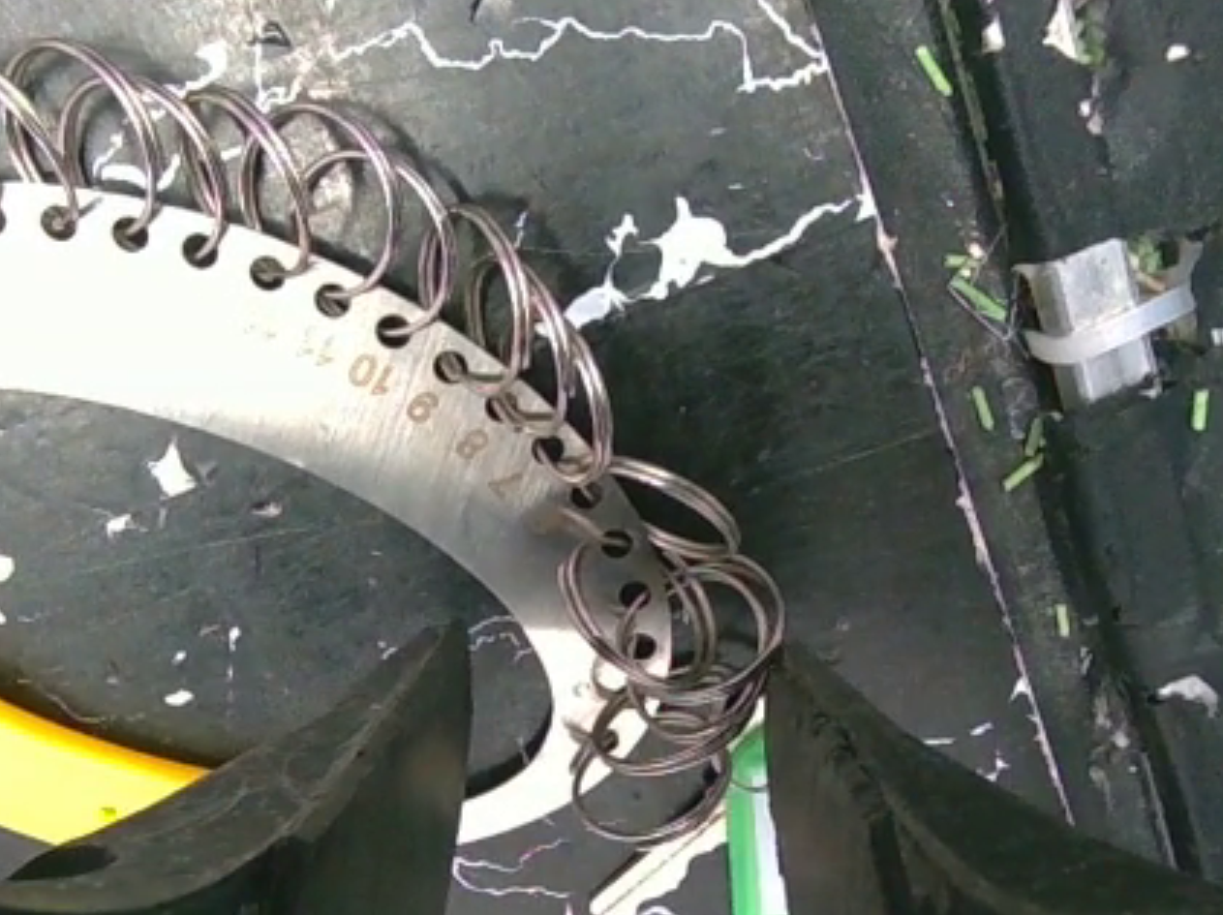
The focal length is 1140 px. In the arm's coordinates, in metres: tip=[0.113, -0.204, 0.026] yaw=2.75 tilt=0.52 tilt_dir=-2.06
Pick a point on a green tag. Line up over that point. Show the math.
Green tag: pixel (759, 899)
Where the gripper would land: (602, 637)
Gap right in the image: about 0.024 m
Gap up in the image: about -0.045 m
Image right, in the arm's axes = (cos(yaw), sin(yaw)) = (cos(2.75), sin(2.75)) = (-0.924, 0.382)
Image up, in the arm's axes = (-sin(yaw), cos(yaw)) = (-0.382, -0.924)
Move = gap right * image right + gap up * image up = 0.024 * (-0.924, 0.382) + (-0.045) * (-0.382, -0.924) = (-0.005, 0.051) m
Goal = tip + move = (0.113, -0.204) + (-0.005, 0.051) = (0.108, -0.153) m
Distance to move = sqrt((-0.005)^2 + 0.051^2) = 0.051 m
Lined up before the move (within 0.02 m)? 0.051 >= 0.02, so no
